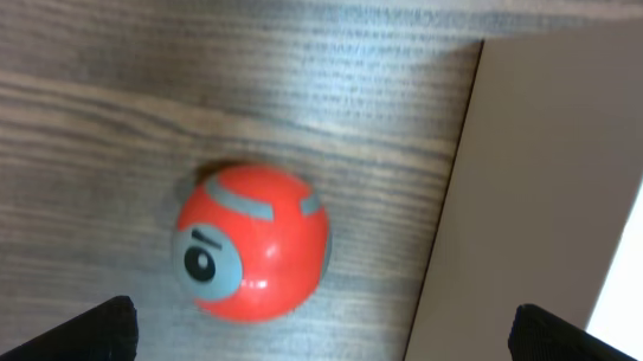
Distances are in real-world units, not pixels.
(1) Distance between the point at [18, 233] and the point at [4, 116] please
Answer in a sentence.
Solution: Taking depth into account, the point at [18, 233] and the point at [4, 116] are 4.9 cm apart.
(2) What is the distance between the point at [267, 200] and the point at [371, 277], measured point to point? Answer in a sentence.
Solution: The actual distance between the point at [267, 200] and the point at [371, 277] is close to 9.1 cm.
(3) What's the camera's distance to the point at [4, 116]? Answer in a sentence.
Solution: Looking through the camera, the point at [4, 116] is about 15.0 cm away.
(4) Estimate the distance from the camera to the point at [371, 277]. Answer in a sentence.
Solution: Seen from the camera, the point at [371, 277] lies at a depth of 19.4 cm.
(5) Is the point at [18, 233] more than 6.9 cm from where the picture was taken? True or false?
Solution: true
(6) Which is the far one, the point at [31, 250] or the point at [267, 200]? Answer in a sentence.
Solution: Of the point at [31, 250] and the point at [267, 200], the more remote from the camera is the point at [31, 250].
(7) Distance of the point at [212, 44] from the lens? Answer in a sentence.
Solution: The point at [212, 44] sits 15.5 cm from the camera.
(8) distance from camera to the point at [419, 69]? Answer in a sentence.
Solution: The distance between the lens and the point at [419, 69] is 17.1 cm.
